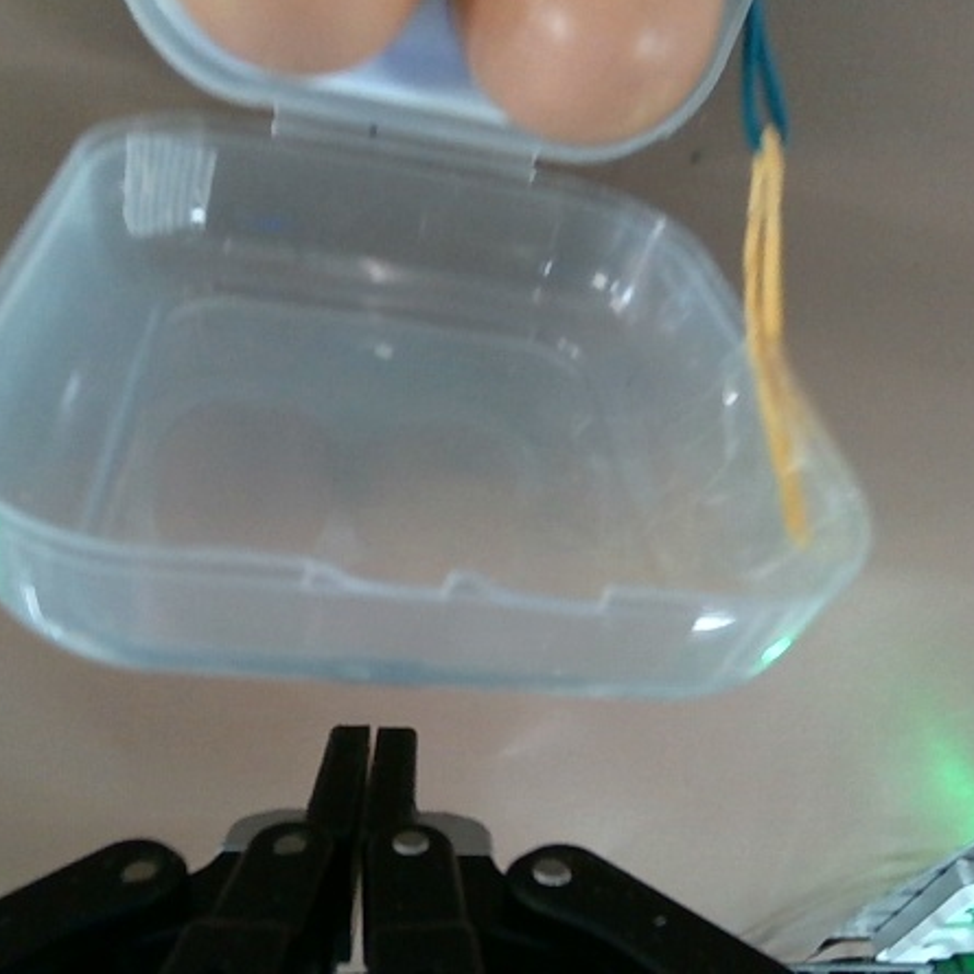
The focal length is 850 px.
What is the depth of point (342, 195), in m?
0.196
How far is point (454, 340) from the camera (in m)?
0.228
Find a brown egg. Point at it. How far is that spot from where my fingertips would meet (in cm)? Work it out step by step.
Where the fingertips would meet: pixel (373, 778), depth: about 16.4 cm
Brown egg: pixel (587, 20), depth: about 11.9 cm
Ahead = object depth - fingertip depth = 11.9 - 16.4 = -4.5 cm
Right of the fingertips: about 3.3 cm
Down from the fingertips: about -12.4 cm
Straight-line distance = sqrt(ahead^2 + right^2 + down^2) = sqrt((-4.5)^2 + 3.3^2 + (-12.4)^2) = 13.6 cm
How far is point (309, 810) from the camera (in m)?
0.130
